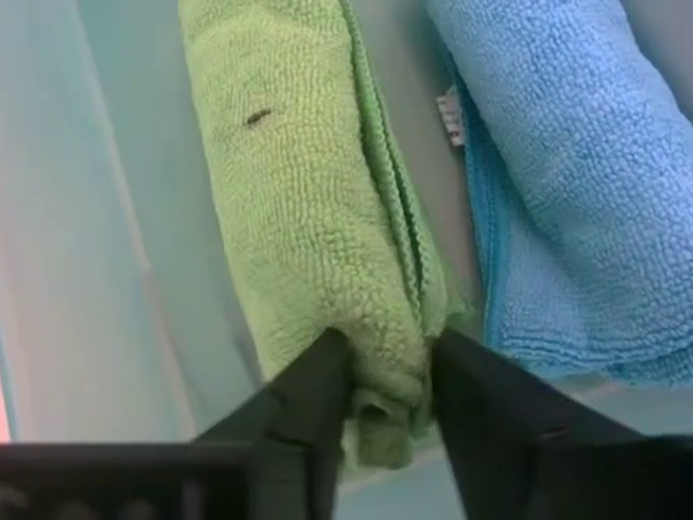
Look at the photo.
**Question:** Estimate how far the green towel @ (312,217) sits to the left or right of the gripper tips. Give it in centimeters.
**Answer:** 1.7 cm left, more or less.

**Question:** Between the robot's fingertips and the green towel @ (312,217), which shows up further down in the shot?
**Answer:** In the shot, the robot's fingertips appear further down.

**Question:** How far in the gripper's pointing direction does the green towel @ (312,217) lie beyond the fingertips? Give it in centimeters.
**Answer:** About 1.5 cm, forward only.

